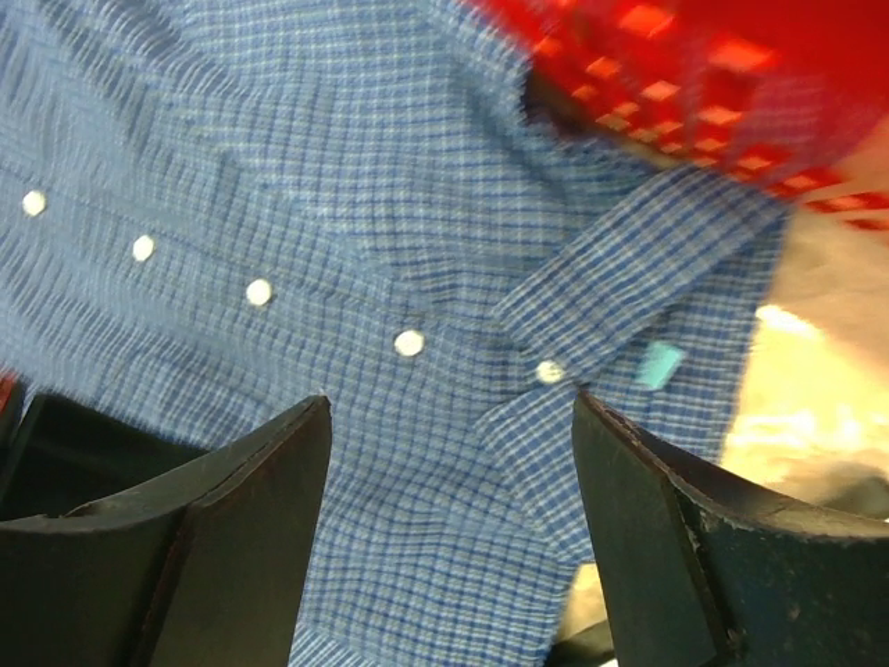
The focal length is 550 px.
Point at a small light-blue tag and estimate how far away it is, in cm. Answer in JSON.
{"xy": [661, 360], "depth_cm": 23.4}
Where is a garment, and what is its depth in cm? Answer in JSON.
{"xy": [338, 152], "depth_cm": 26.4}
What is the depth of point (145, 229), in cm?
32.5
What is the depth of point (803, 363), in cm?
23.3
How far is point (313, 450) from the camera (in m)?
0.130
